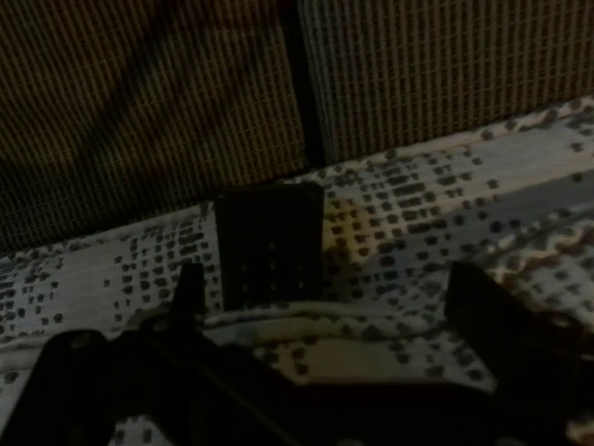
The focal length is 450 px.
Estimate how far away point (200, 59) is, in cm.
25.7
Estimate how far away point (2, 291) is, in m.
0.262
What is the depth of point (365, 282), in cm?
20.6
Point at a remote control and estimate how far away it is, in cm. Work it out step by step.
Position in the image: (270, 236)
Opposite edges: (218, 250), (322, 241)
Size in pixels = √((322 - 218)² + (250 - 241)²) = 104 px
Real size ≈ 4.7 cm
Distance from the camera = focal length · real size / size in pixels = 450 · 4.7 / 104 = 20.3 cm
